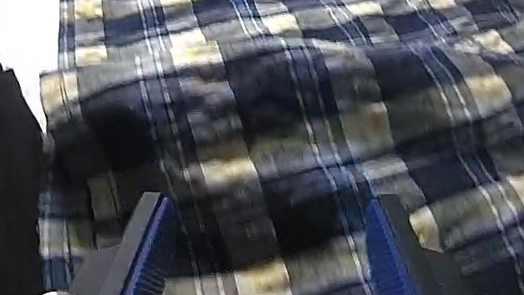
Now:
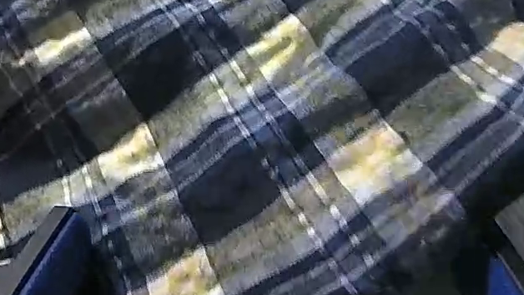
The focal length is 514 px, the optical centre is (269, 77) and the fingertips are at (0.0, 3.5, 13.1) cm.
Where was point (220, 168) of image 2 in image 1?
out of view
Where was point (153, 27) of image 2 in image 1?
[314, 184]
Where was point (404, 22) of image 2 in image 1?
[507, 251]
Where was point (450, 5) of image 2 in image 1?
out of view
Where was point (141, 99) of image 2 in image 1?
[285, 238]
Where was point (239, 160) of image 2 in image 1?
out of view
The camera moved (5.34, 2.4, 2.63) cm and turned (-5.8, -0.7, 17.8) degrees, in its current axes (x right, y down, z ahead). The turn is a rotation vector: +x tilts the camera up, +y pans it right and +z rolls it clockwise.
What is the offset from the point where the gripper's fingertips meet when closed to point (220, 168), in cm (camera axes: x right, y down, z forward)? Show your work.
Same point in image 1: out of view, so can't triangulate
Estimated depth ≈ 11.4 cm
Right of the camera = (x - centre x) × depth / focal length = (220 - 269) × 11.4 / 514 = -1.1 cm
Down from the camera = (y - centre y) × depth / focal length = (168 - 77) × 11.4 / 514 = 2.0 cm
Offset = (right, down, depth) - fingertips = (-1.1, 2.0, 11.4) - (0.0, 3.5, 13.1) = (-1.1, -1.5, -1.7) cm
Between the fingers? maybe
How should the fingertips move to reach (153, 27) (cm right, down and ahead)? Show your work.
Same point in image 1: (314, 184)
Lens distortion: small
Without the rotation = (314, 184) rotated by (5.8, 0.7, -17.8) degrees = (342, 112)
Shift in x = 342 - 153 = 189 px
Pixels from centre = 342 - 269 = 73 px
Depth = (focal length × move right - pixels from centre × move ahead) / shift = (514 × 5.34 - 73 × 2.63) / 189 = (2744.76 - 191.99) / 189 = 2552.77 / 189 = 13.5 cm
Right of the camera = (x - centre x) × depth / focal length = (153 - 269) × 13.5 / 514 = -3.0 cm
Down from the camera = (y - centre y) × depth / focal length = (27 - 77) × 13.5 / 514 = -1.3 cm
Offset = (right, down, depth) - fingertips = (-3.0, -1.3, 13.5) - (0.0, 3.5, 13.1) = (-3.0, -4.8, 0.4) cm
Between the fingers? no
